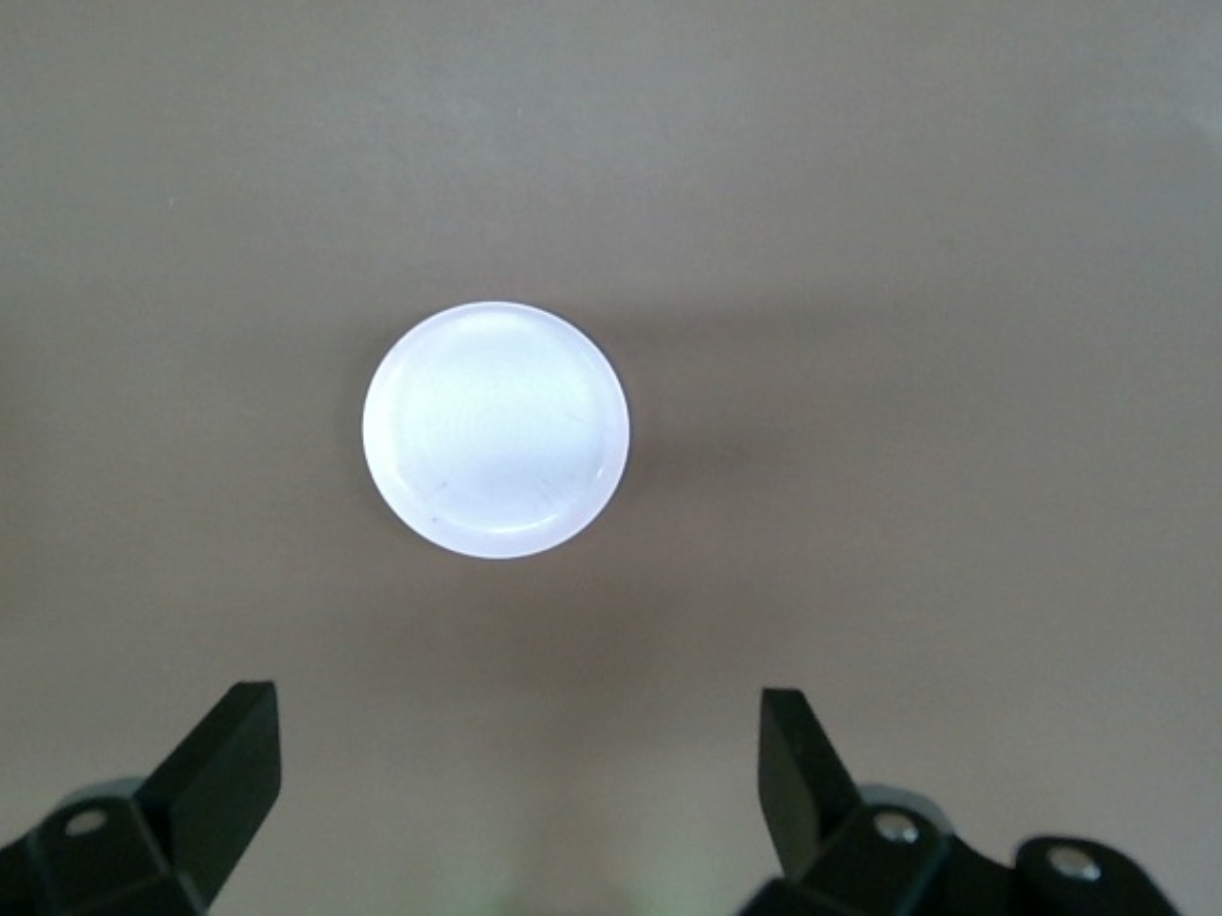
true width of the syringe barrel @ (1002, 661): Not visible.
